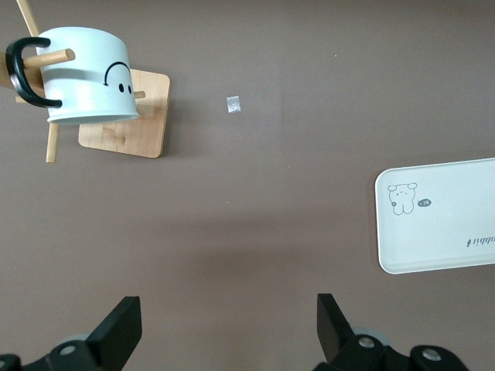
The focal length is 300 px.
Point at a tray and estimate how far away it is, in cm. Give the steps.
Pixel: (435, 209)
Edge pixels: (432, 164), (443, 268)
Size in the image = sqrt((443 - 432)^2 + (268 - 164)^2) = 105 px
Actual size ≈ 21.6 cm
Depth = focal length * actual size / size in the image = 300 * 21.6 / 105 = 61.7 cm
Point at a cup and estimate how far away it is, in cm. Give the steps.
Pixel: (88, 89)
Edge pixels: (15, 88), (129, 67)
Size in the image = sqrt((129 - 15)^2 + (88 - 67)^2) = 116 px
Actual size ≈ 10.9 cm
Depth = focal length * actual size / size in the image = 300 * 10.9 / 116 = 28.2 cm
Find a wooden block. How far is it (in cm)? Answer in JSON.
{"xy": [138, 137], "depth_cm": 57.3}
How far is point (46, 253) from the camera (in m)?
0.607
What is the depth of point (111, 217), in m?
0.600
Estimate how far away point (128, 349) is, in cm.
13.3
